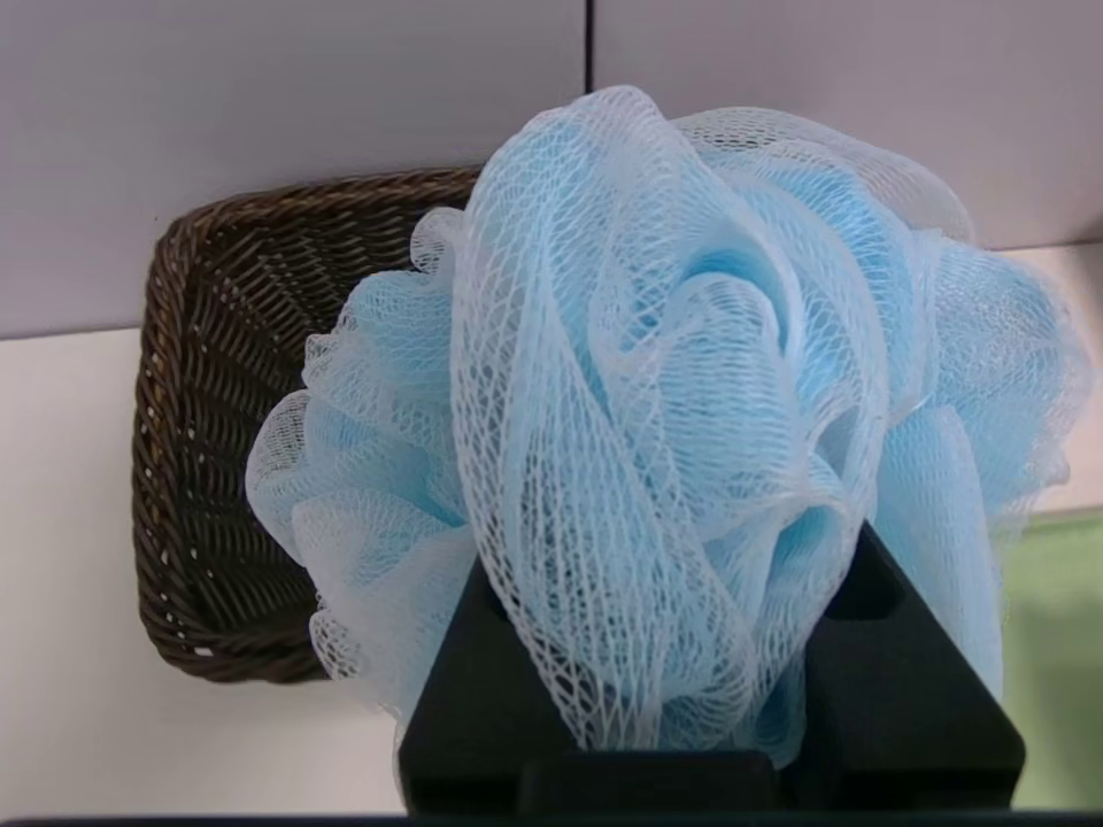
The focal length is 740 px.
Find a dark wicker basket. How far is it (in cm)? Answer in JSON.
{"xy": [263, 256], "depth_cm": 33.0}
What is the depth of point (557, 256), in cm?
11.3
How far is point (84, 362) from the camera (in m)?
0.405
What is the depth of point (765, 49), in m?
0.313
